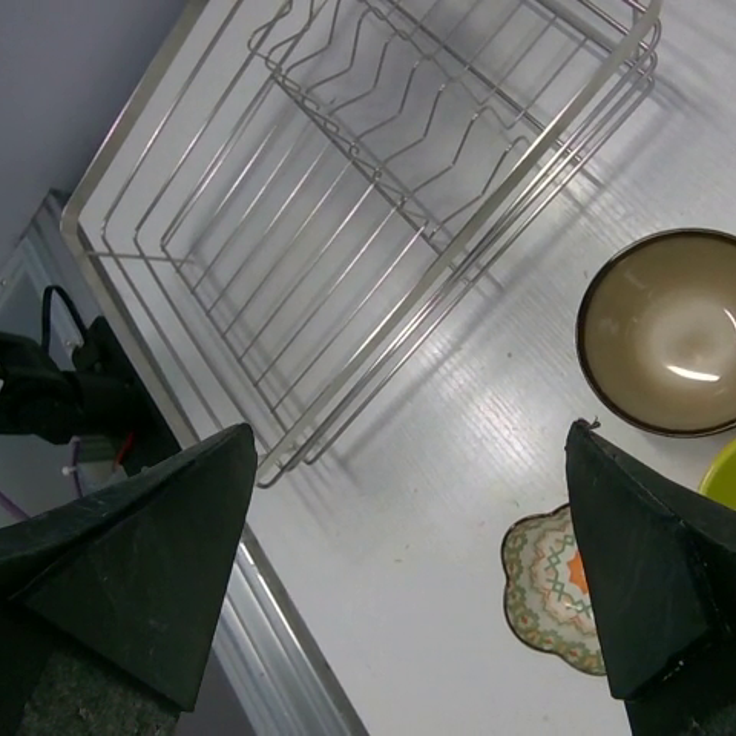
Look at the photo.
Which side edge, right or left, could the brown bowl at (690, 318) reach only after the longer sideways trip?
left

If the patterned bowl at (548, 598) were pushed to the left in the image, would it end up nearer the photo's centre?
yes

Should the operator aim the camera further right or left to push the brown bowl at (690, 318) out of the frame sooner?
left

